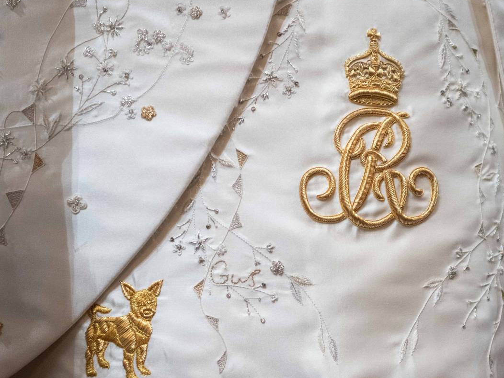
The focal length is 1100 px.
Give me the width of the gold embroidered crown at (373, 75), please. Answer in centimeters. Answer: 4.4 centimeters
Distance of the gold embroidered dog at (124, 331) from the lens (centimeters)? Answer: 83.2 centimeters
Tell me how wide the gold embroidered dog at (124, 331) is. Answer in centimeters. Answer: 5.1 centimeters
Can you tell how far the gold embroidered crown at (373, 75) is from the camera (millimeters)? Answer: 842 millimeters
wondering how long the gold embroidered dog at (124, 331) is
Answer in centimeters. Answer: 8.5 centimeters
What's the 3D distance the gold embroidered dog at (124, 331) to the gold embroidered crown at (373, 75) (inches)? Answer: 10.7 inches
